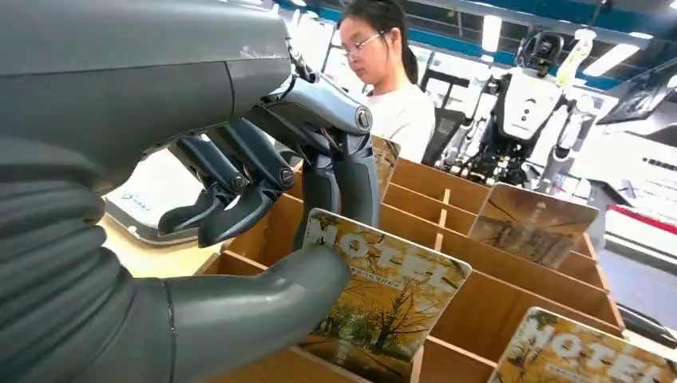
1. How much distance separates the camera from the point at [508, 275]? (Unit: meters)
0.194 m from the camera.
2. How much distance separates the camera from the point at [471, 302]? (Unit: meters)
0.185 m from the camera.
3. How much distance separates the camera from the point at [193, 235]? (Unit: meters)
0.290 m from the camera.
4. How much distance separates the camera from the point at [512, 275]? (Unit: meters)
0.193 m from the camera.
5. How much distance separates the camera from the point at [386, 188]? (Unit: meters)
0.230 m from the camera.
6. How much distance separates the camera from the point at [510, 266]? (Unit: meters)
0.193 m from the camera.
